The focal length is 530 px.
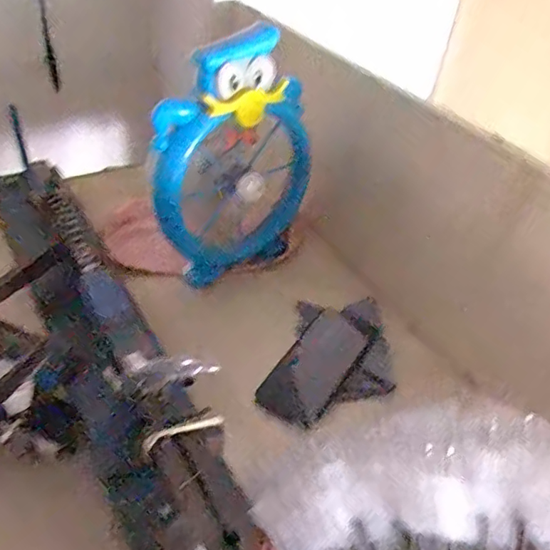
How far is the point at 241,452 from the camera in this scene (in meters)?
0.52

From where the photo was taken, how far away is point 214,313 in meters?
0.77

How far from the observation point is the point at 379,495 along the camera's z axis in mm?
391

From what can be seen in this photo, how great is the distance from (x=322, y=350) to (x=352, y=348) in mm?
36

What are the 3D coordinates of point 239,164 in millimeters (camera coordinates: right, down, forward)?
(-46, -144, 690)

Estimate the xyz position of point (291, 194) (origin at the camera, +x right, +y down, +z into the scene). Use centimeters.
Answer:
(2.4, -11.4, 75.2)

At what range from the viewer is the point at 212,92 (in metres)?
0.58

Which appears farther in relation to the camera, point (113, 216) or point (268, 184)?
point (113, 216)

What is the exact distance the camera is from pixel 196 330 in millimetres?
764

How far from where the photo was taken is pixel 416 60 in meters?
1.50

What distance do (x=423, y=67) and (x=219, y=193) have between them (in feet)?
3.56

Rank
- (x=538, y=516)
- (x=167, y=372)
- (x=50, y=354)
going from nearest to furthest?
1. (x=538, y=516)
2. (x=167, y=372)
3. (x=50, y=354)

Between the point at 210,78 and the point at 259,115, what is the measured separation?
8.1 centimetres

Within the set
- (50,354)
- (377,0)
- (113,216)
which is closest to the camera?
(50,354)

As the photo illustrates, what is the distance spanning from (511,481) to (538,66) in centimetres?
236.9

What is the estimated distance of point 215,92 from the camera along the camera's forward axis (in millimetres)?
586

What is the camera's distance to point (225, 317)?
30.41 inches

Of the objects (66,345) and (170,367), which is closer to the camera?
(170,367)

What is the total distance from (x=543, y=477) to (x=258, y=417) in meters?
0.30

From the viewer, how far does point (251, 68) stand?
60.1cm

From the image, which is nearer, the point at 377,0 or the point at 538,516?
the point at 538,516

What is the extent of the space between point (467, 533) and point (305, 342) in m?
0.31

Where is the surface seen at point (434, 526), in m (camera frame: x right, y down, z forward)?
(0.112, 0.176, 0.373)
